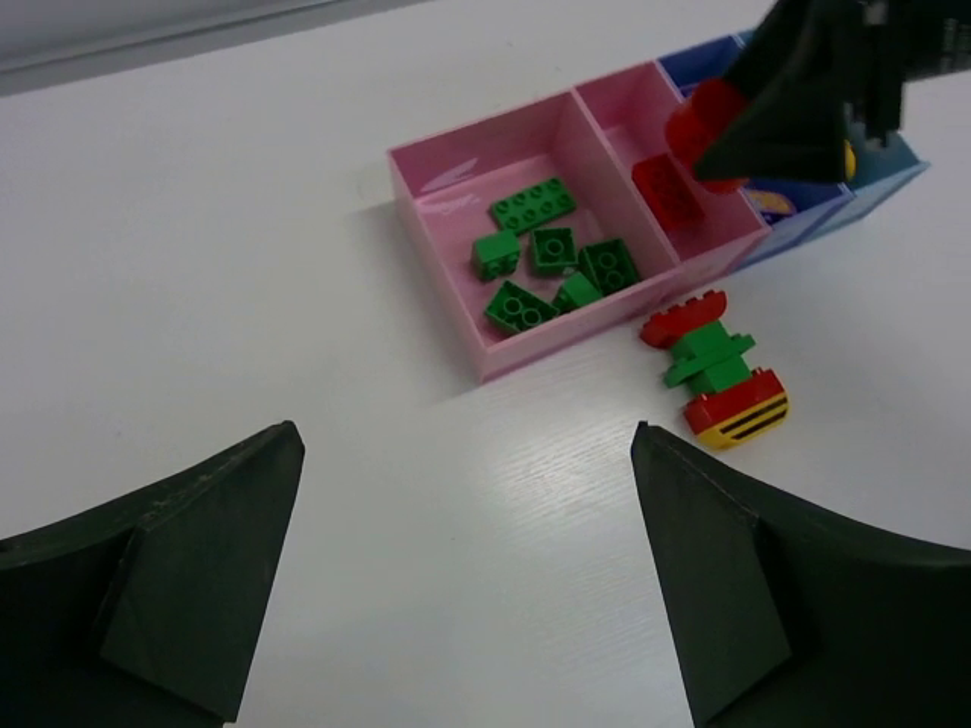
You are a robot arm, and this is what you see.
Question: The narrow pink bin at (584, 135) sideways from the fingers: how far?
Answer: 8.0 cm to the right

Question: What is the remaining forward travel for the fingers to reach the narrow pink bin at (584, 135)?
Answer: 33.7 cm

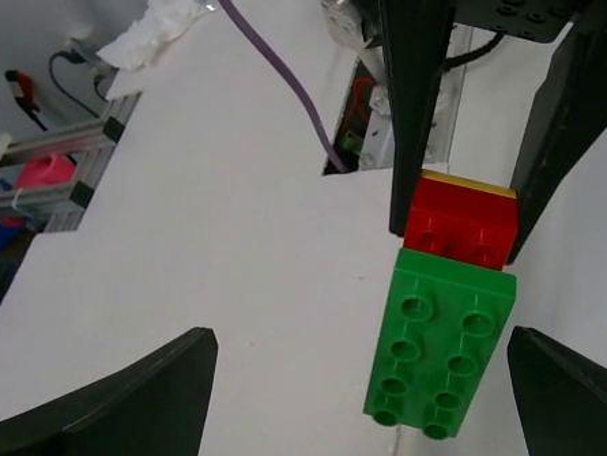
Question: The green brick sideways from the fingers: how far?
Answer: 2.2 cm to the right

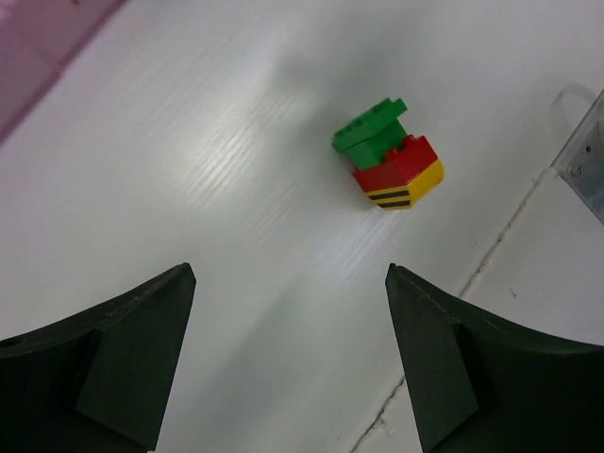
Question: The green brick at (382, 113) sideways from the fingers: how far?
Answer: 5.7 cm to the right

